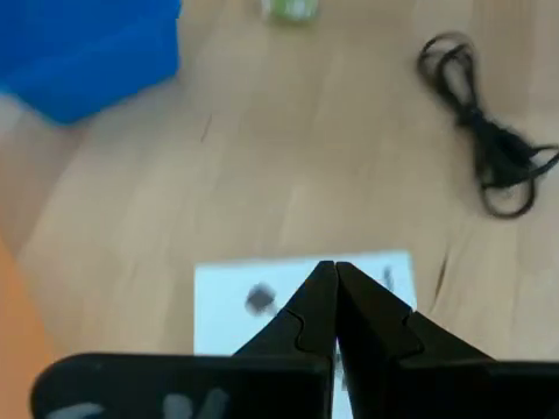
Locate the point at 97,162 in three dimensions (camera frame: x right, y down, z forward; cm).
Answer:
(-11.2, -2.9, 23.4)

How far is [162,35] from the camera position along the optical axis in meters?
0.224

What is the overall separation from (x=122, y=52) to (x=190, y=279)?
0.445 ft

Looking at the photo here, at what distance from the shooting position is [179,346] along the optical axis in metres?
0.196

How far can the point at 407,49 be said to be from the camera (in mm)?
274

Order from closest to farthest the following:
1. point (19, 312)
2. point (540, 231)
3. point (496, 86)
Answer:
1. point (19, 312)
2. point (540, 231)
3. point (496, 86)

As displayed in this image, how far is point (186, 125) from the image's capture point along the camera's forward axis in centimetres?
24.6

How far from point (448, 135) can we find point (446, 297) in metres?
0.108

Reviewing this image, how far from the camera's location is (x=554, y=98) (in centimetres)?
26.1

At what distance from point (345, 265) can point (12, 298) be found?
191mm

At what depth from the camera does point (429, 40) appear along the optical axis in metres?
0.278

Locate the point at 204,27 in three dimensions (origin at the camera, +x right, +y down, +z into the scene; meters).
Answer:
(-0.055, -0.133, 0.277)

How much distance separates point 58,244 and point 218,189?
0.094m

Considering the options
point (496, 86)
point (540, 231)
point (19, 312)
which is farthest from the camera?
point (496, 86)

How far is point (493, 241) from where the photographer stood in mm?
220

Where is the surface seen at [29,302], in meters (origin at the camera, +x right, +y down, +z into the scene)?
(-0.132, 0.049, 0.201)

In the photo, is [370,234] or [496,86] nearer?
[370,234]

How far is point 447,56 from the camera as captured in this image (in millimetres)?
257

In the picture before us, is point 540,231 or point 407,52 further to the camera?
point 407,52

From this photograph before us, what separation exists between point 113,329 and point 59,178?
98 mm

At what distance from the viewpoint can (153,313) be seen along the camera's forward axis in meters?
0.201

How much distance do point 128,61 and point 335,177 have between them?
0.470 ft
